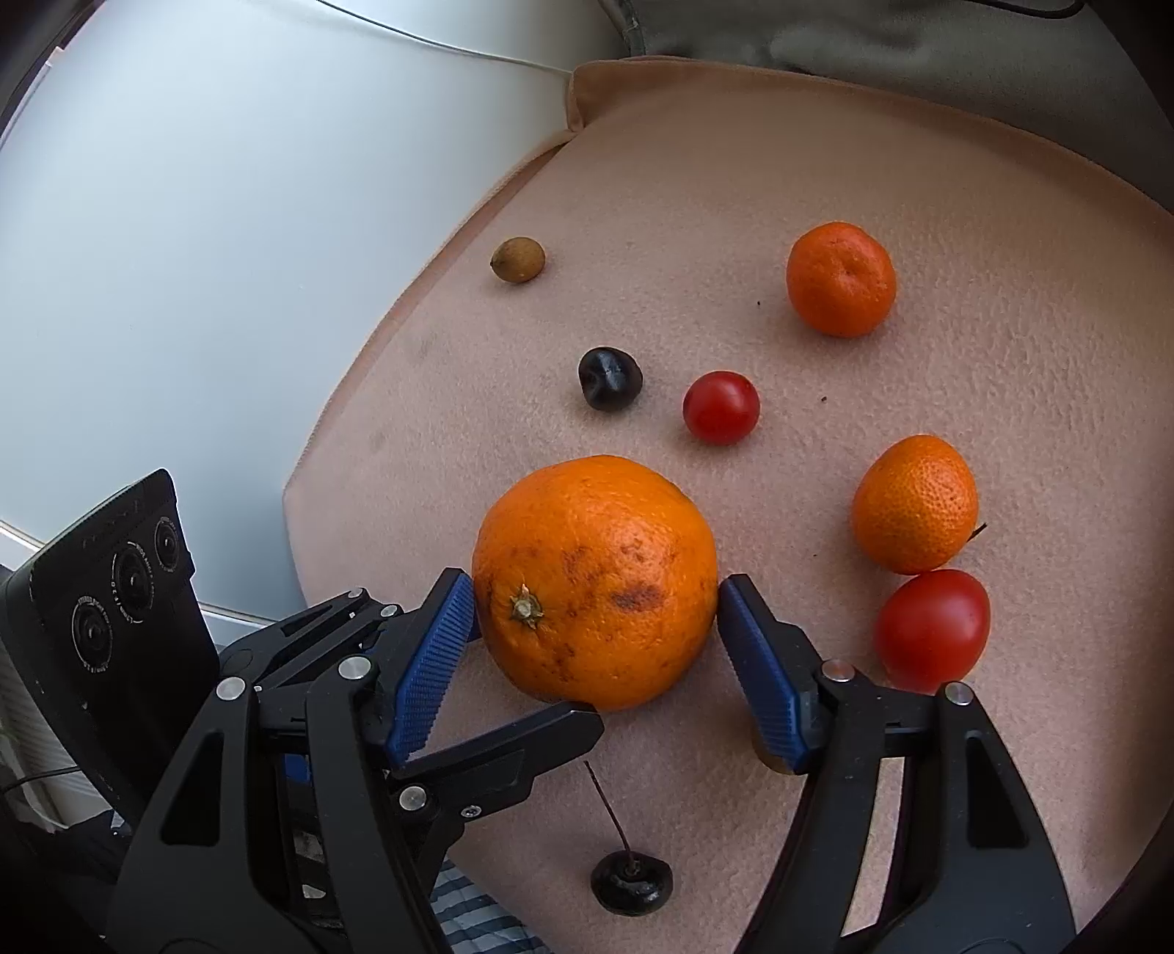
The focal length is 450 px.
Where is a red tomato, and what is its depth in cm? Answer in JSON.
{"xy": [723, 405], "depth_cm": 13.8}
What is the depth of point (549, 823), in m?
0.121
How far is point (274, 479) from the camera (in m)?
0.298
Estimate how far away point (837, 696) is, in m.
0.065
